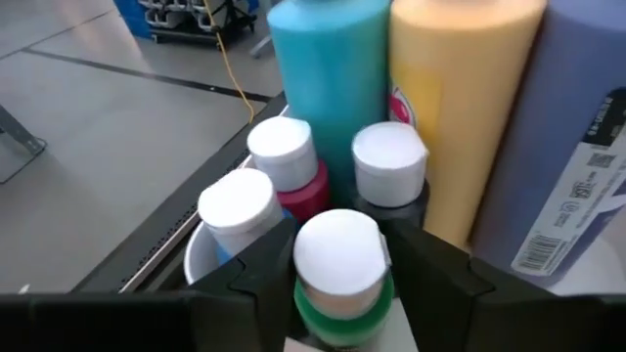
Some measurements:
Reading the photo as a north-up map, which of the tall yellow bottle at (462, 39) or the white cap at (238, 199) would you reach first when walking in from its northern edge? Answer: the tall yellow bottle
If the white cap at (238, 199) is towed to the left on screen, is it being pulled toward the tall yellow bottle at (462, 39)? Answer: no
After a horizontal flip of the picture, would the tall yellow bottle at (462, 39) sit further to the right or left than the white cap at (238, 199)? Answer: left
